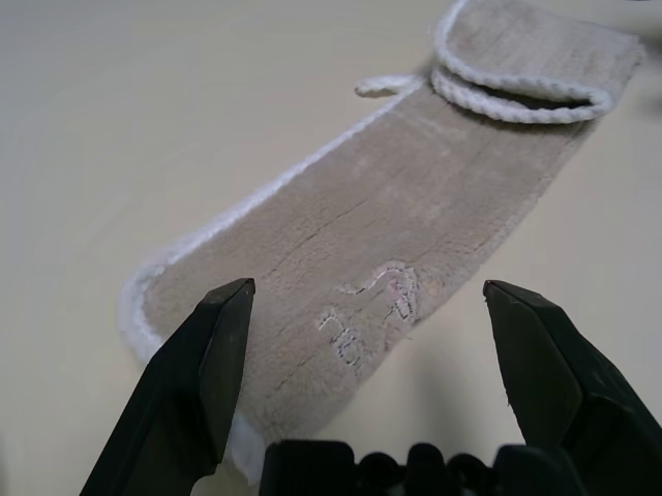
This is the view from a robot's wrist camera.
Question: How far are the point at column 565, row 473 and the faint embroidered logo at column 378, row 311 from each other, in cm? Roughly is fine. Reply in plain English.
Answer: distance from the point at column 565, row 473 to the faint embroidered logo at column 378, row 311 is roughly 12 cm

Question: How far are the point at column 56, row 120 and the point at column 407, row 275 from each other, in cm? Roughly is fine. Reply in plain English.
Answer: distance from the point at column 56, row 120 to the point at column 407, row 275 is roughly 28 cm

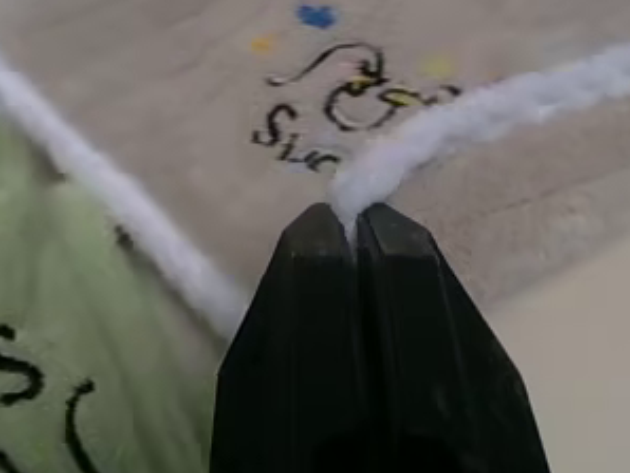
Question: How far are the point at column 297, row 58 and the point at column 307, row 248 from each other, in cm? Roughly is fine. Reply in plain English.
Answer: distance from the point at column 297, row 58 to the point at column 307, row 248 is roughly 11 cm

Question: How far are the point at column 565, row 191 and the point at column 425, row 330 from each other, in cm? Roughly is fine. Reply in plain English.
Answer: distance from the point at column 565, row 191 to the point at column 425, row 330 is roughly 11 cm

